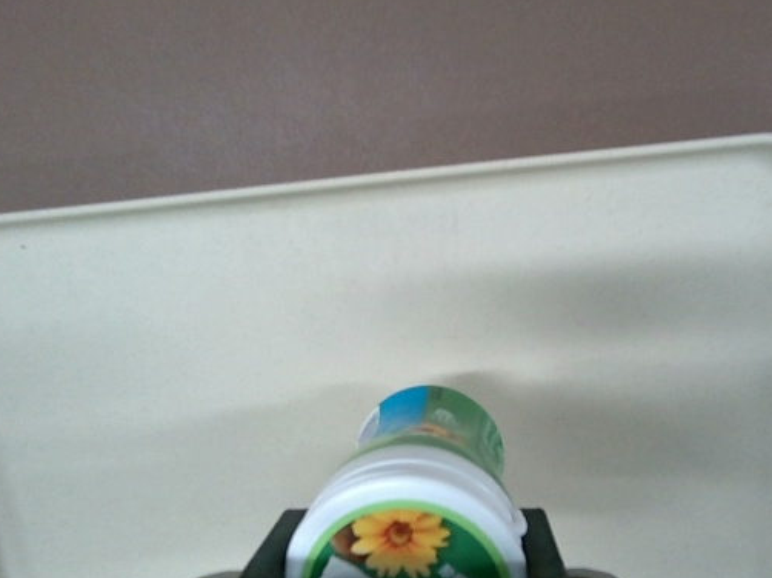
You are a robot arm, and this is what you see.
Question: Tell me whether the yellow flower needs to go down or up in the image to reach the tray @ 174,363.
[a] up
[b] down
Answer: a

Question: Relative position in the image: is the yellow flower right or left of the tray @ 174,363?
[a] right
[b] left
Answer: a

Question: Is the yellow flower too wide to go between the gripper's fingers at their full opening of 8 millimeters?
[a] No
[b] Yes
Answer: b

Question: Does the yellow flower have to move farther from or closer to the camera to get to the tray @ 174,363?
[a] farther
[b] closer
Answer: a

